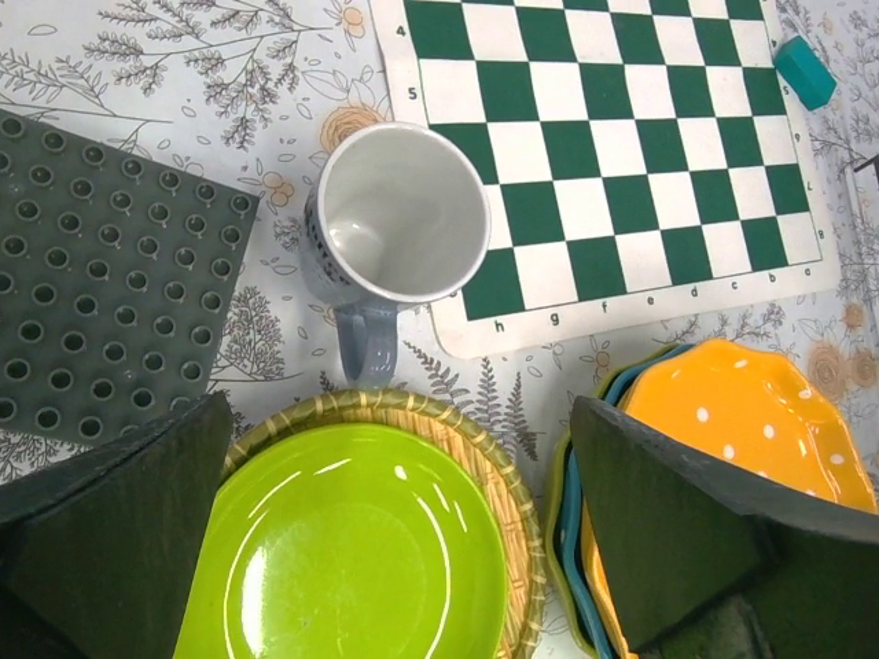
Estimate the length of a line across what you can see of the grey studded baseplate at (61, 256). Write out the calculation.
Actual span ≈ 12.4 cm
Opposite edges: (5, 427), (99, 144)
Span in the image = √((99 - 5)² + (427 - 144)²) = 298 px
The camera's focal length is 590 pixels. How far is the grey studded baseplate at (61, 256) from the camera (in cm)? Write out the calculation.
Distance = focal length × actual span / span in the image = 590 × 12.4 / 298 = 24.6 cm
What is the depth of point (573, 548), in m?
0.278
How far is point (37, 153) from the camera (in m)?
0.247
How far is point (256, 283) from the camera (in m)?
0.281
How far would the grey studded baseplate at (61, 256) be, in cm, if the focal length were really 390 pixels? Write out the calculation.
Distance = focal length × actual span / span in the image = 390 × 12.4 / 298 = 16.2 cm
